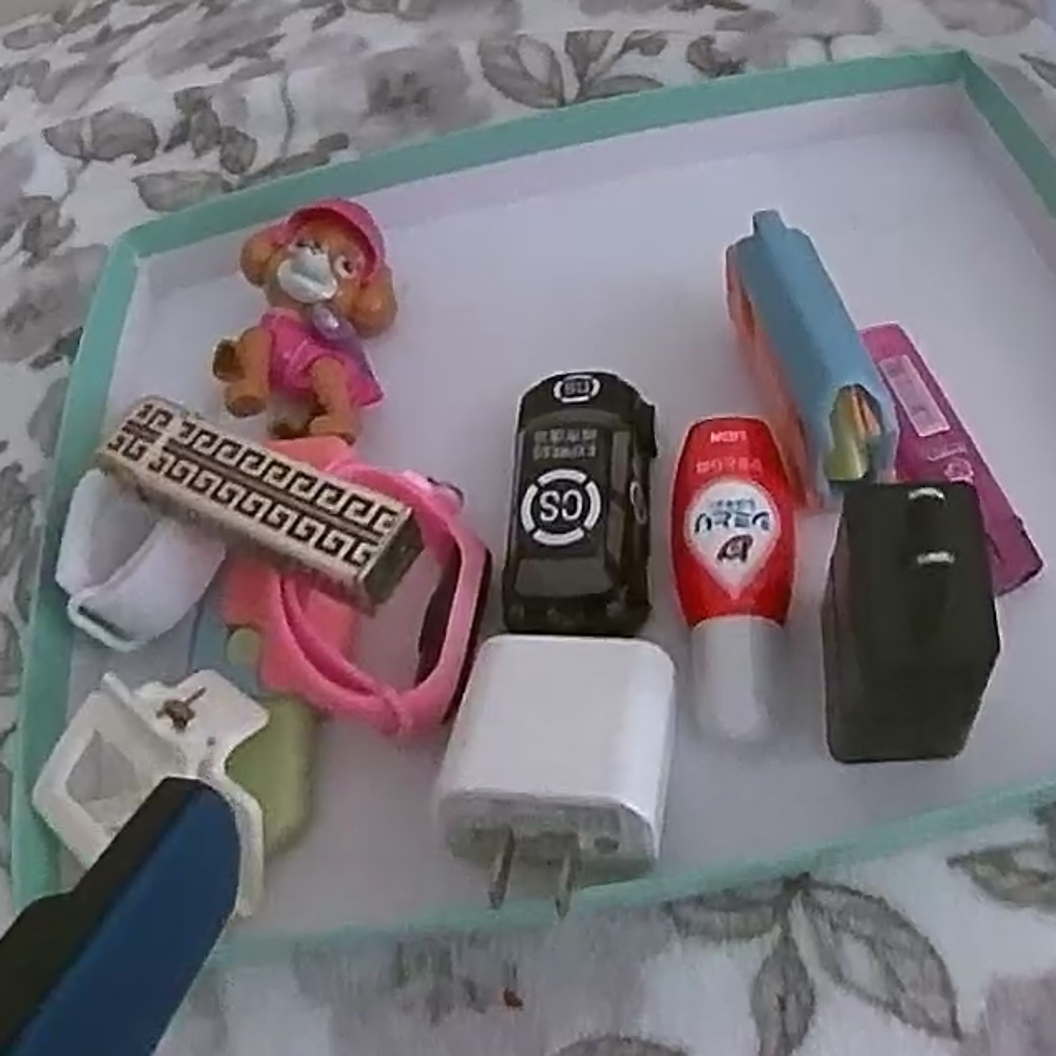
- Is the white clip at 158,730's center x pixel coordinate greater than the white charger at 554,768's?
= no
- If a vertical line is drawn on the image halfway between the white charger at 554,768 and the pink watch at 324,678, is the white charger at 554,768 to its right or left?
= right
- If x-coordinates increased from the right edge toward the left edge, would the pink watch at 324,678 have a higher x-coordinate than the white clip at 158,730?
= no
